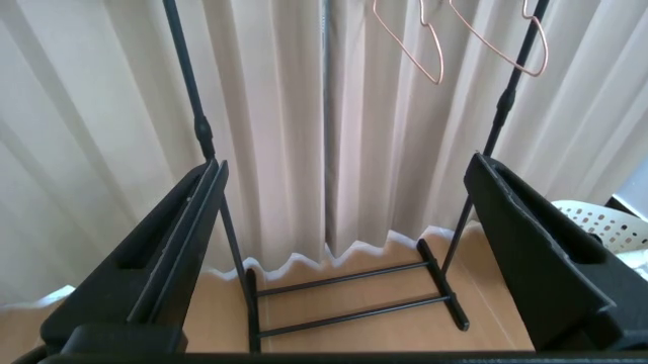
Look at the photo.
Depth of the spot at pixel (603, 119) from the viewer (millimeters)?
1233
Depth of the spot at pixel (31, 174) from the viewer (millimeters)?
933
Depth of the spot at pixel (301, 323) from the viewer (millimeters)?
1236
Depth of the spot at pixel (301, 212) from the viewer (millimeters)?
1239
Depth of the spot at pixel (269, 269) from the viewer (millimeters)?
1364
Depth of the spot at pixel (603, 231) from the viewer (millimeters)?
1234
